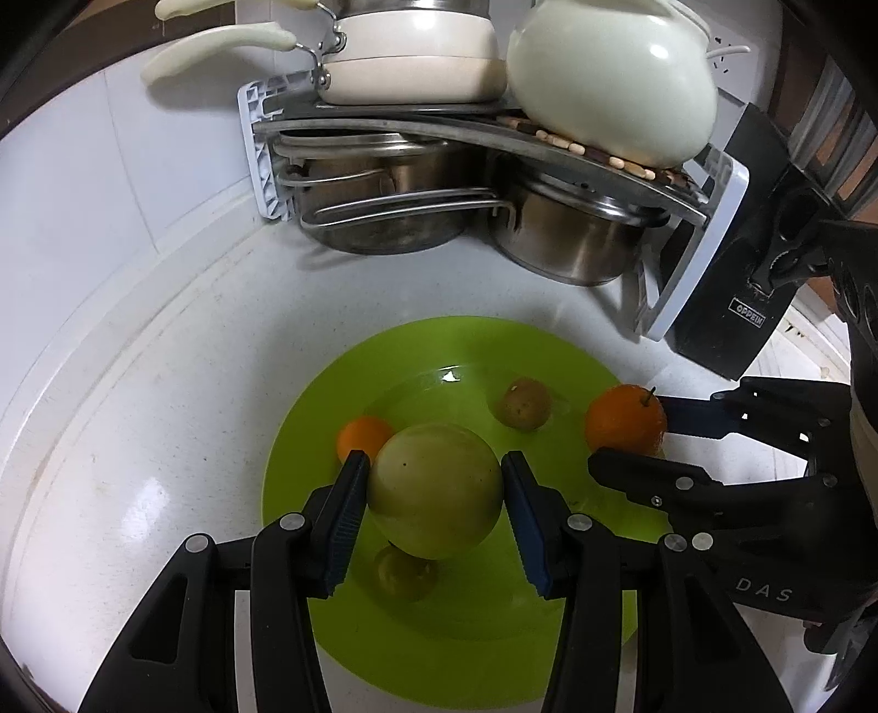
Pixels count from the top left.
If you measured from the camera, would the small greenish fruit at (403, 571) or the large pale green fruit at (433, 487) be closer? large pale green fruit
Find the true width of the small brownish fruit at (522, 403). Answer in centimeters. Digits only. 3.2
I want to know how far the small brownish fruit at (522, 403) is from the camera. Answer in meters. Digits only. 0.175
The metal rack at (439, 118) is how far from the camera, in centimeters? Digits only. 18.6
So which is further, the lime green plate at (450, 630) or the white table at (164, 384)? white table
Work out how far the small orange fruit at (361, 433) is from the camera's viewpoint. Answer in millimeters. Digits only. 153
